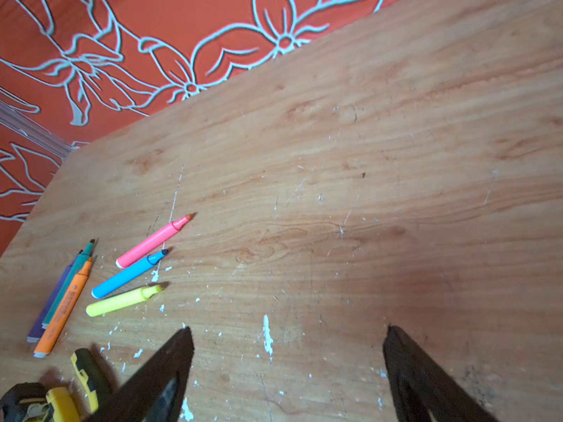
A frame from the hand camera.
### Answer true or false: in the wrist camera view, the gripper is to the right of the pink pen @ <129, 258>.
true

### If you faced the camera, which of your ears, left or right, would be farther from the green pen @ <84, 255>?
left

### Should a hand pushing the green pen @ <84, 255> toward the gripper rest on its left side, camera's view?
yes

